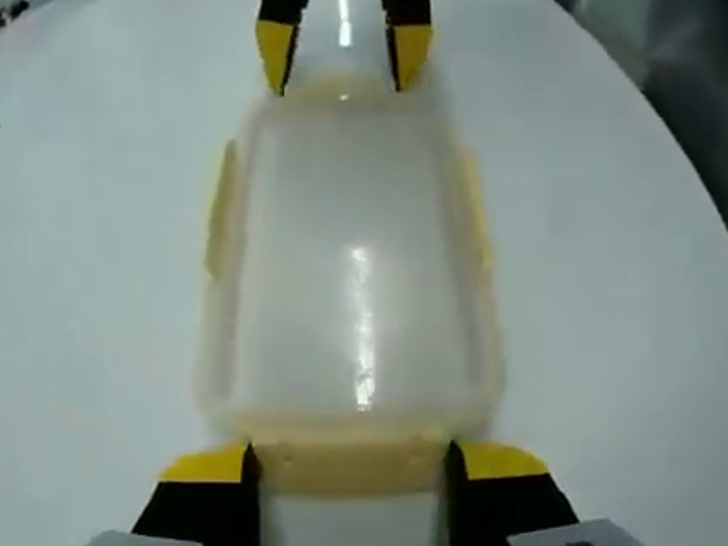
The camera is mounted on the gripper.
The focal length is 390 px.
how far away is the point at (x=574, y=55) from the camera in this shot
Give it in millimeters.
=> Estimated at 259 mm.
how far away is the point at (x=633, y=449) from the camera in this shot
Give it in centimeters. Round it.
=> I'd estimate 12 cm.
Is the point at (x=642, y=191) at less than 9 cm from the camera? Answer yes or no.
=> No.
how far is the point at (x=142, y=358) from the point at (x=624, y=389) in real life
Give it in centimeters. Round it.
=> Straight line: 20 cm.
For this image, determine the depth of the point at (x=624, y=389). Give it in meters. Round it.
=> I'd estimate 0.13 m.
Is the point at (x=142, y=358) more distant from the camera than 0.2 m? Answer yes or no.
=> No.
